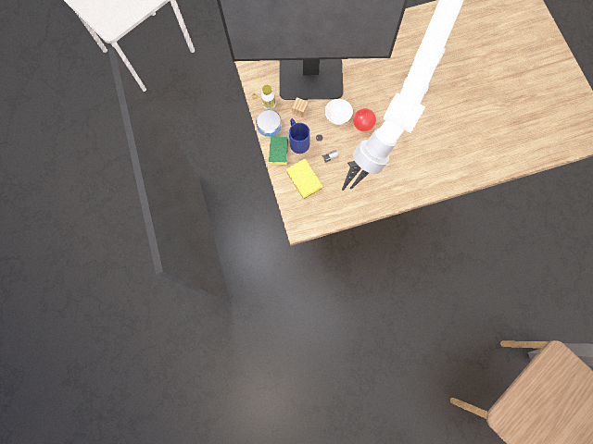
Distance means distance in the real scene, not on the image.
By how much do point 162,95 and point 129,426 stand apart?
5.895ft

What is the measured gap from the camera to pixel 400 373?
210.3 centimetres

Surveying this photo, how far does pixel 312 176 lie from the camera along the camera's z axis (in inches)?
53.96

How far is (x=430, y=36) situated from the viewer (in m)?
0.930

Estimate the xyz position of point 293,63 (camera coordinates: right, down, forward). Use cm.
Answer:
(-1.1, -55.6, 150.0)

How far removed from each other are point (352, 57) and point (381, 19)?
181mm

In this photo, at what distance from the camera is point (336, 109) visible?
4.775 feet

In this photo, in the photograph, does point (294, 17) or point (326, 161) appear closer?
point (294, 17)

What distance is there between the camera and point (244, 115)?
2490 mm

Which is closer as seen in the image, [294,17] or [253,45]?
[294,17]

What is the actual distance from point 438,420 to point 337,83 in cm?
162.4

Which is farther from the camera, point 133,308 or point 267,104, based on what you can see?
point 133,308

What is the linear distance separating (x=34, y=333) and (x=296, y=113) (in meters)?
1.794

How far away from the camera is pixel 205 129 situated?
2.471 metres

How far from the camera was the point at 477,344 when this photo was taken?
213.1cm

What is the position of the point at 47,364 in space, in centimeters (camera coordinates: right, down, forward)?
(-124.5, 71.6, 214.7)

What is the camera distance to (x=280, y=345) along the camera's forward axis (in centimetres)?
214.9

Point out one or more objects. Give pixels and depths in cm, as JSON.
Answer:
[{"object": "sponge", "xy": [278, 151], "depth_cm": 139.7}, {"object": "mug", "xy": [298, 134], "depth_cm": 142.3}, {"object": "bottle", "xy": [268, 97], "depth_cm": 139.5}, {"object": "bowl", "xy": [338, 111], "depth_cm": 145.4}]
